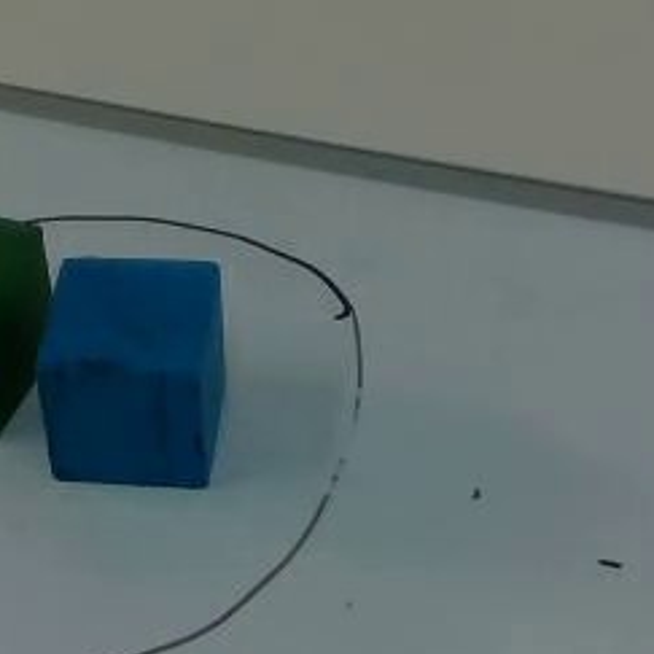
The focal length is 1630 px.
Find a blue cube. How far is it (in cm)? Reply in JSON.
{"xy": [133, 359], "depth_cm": 46.2}
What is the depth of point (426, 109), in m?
0.622
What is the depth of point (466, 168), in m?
0.590
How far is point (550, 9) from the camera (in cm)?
66.0
